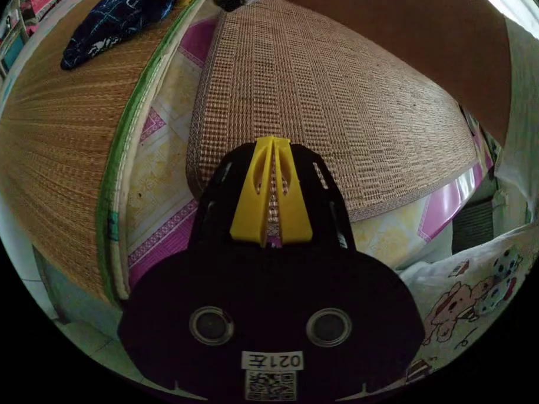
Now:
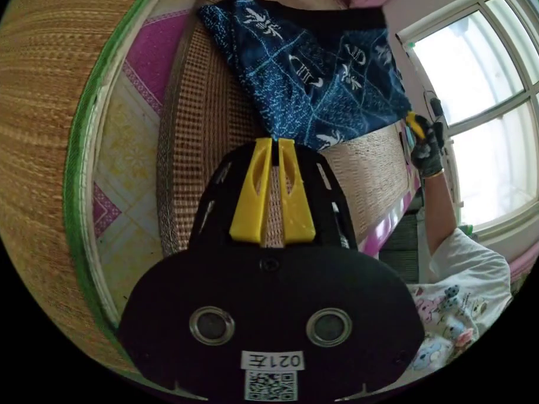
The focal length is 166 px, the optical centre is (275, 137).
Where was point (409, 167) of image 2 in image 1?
[476, 138]
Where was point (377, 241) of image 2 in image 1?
[444, 211]
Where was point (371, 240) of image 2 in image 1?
[435, 206]
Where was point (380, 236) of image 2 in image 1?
[446, 205]
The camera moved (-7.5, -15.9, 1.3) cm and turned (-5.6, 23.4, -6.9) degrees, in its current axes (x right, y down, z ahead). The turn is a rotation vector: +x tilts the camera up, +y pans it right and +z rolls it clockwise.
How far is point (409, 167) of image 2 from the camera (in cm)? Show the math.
In image 1: (476, 138)
Lens distortion: too large to triangulate
Estimated depth ≈ 96.4 cm
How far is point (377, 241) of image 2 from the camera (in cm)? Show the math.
In image 1: (444, 211)
Lens distortion: too large to triangulate
Estimated depth ≈ 46.7 cm
